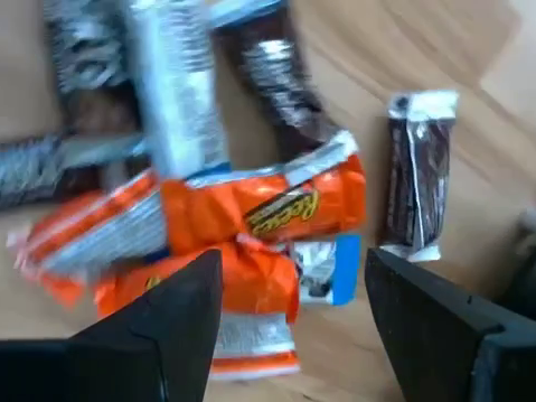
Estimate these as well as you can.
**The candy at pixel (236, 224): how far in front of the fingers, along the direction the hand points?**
Approx. 3.0 cm

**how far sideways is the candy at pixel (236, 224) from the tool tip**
Left by 2.2 cm

